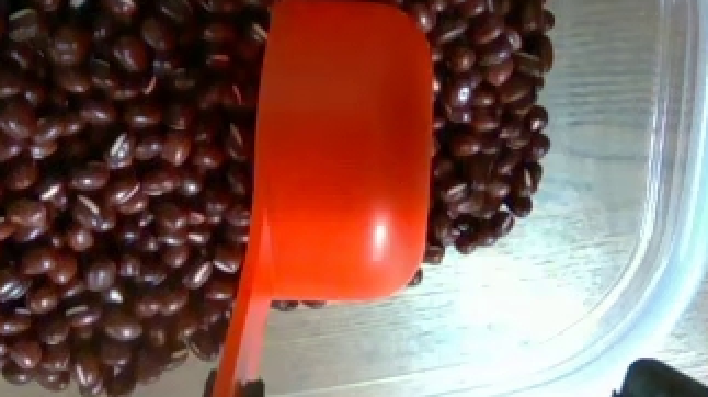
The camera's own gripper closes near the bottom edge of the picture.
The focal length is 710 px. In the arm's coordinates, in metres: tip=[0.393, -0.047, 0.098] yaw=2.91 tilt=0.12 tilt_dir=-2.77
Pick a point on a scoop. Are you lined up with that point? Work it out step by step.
Scoop: at (336, 248)
Going straight down, the gripper lands at: (261, 265)
Error right in the picture ≈ 0.012 m
Error up in the picture ≈ 0.004 m
Picture right, in the arm's axes = (cos(yaw), sin(yaw)) = (cos(2.91), sin(2.91)) = (-0.973, 0.230)
Picture up, in the arm's axes = (-sin(yaw), cos(yaw)) = (-0.230, -0.973)
Move = error right × picture right + error up × picture up = 0.012 × (-0.973, 0.230) + 0.004 × (-0.230, -0.973) = (-0.013, -0.001) m
Goal = tip + move = (0.393, -0.047) + (-0.013, -0.001) = (0.380, -0.048) m
Length of the move = √((-0.013)² + (-0.001)²) = 0.013 m
Lined up (within 0.02 m)? 0.013 < 0.02, so yes
